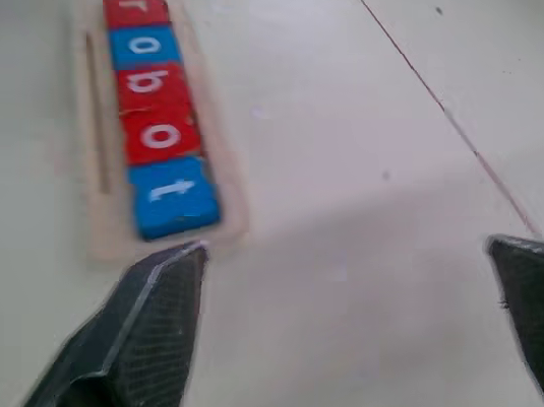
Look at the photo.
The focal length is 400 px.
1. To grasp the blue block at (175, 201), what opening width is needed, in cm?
Something like 3.2 cm.
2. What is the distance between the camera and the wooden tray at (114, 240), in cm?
Around 16.2 cm.
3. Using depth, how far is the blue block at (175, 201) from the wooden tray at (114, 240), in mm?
29 mm
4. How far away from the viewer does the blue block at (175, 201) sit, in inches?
Its depth is about 6.5 in.
